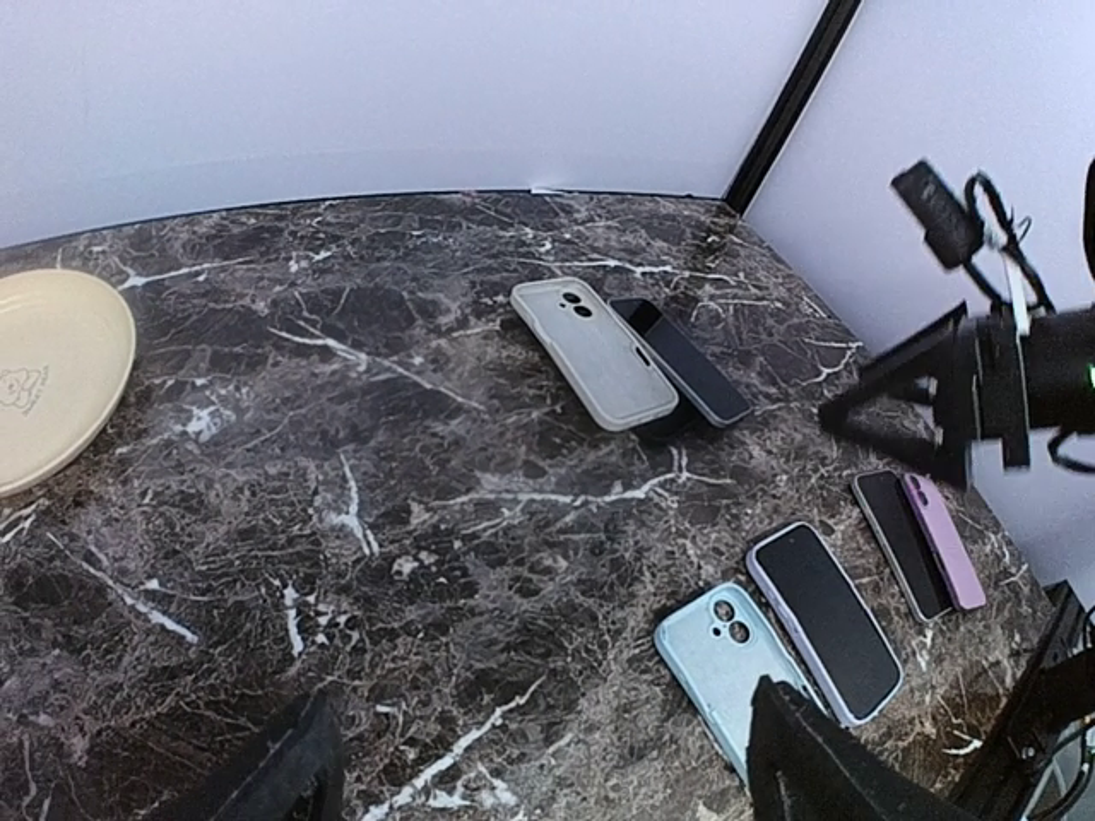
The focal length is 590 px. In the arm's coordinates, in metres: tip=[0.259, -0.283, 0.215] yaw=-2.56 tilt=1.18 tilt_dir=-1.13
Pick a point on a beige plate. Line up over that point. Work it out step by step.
Beige plate: at (65, 324)
Where the gripper would land: (415, 799)
Gap right in the picture ≈ -0.297 m
Gap up in the picture ≈ 0.247 m
Picture right, in the arm's axes = (cos(yaw), sin(yaw)) = (cos(-2.56), sin(-2.56)) = (-0.836, -0.549)
Picture up, in the arm's axes = (-sin(yaw), cos(yaw)) = (0.549, -0.836)
Move = gap right · picture right + gap up · picture up = -0.297 · (-0.836, -0.549) + 0.247 · (0.549, -0.836) = (0.384, -0.043) m
New position = tip + move = (0.259, -0.283) + (0.384, -0.043) = (0.643, -0.326) m
Length of the move = √(0.384² + (-0.043)²) = 0.386 m
Already lined up (within 0.02 m)? 0.386 ≥ 0.02, so no
